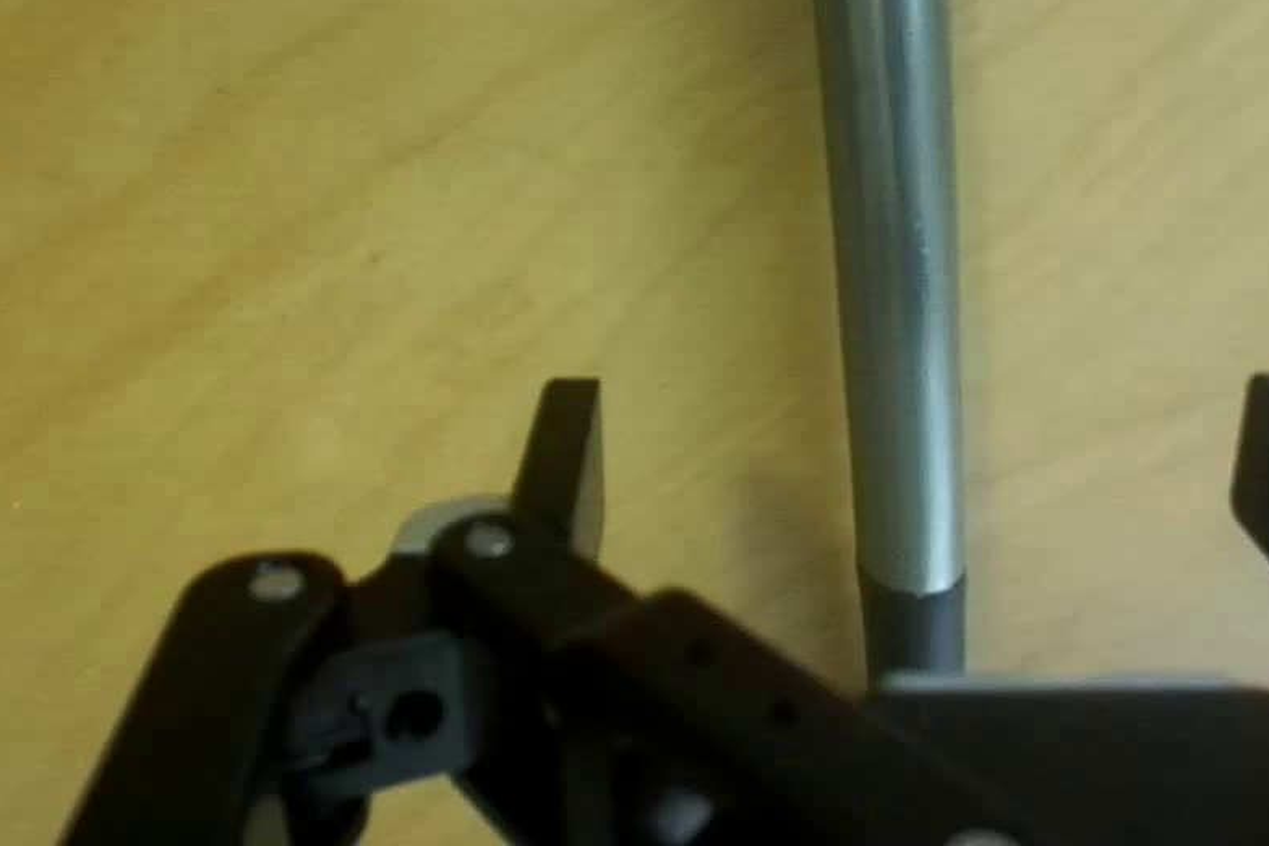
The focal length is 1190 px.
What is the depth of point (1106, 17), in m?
0.207
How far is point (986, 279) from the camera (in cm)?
22.0
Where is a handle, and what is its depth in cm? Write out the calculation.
Pixel: (897, 164)
Edges: (831, 181), (954, 175)
Apparent span = sqrt((954 - 831)^2 + (181 - 175)^2) = 123 px
Real span ≈ 1.9 cm
Depth = focal length * real span / apparent span = 1190 * 1.9 / 123 = 18.4 cm
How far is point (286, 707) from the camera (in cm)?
9.4
